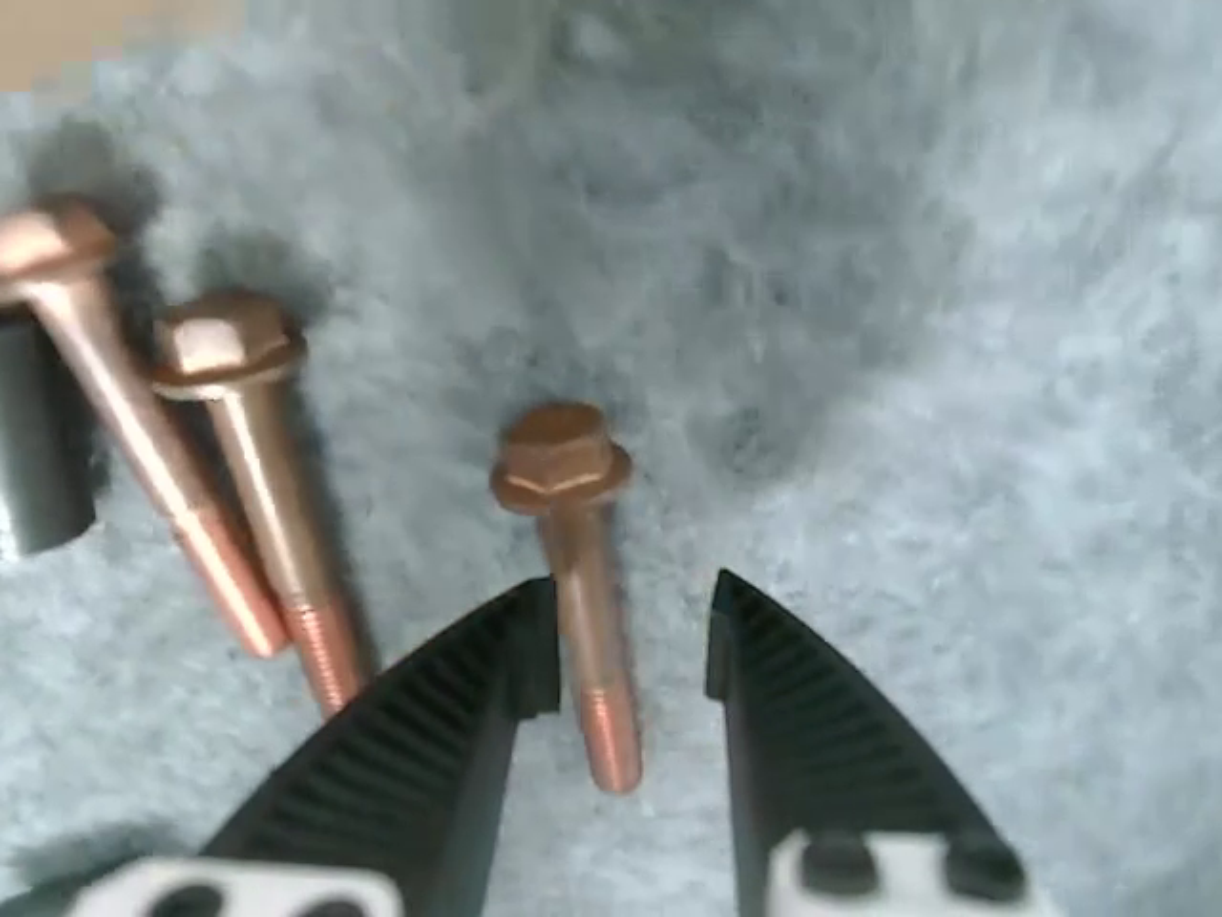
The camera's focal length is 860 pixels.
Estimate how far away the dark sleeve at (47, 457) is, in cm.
12.6
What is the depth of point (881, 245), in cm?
12.2
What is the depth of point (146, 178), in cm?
11.7
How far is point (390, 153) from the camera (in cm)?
11.6
